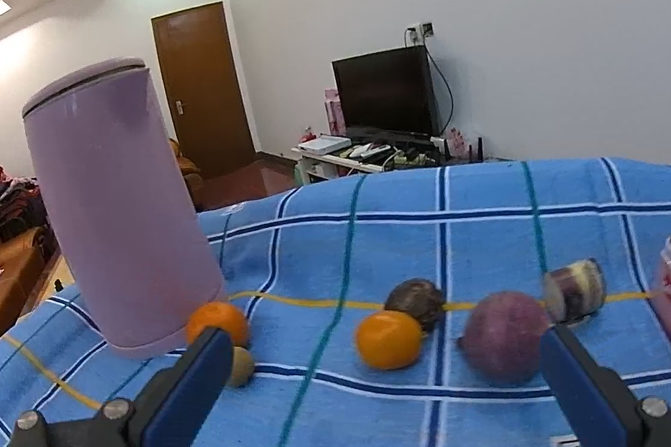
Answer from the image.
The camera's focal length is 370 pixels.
(1) If you pull the purple round fruit at (507, 324) toward the centre of the photo, on which side of it are you, right or left?
Solution: left
(2) If the purple round fruit at (507, 324) tows the orange fruit at (387, 338) behind it, which way is the pair heading in the image, left or right?
Solution: right
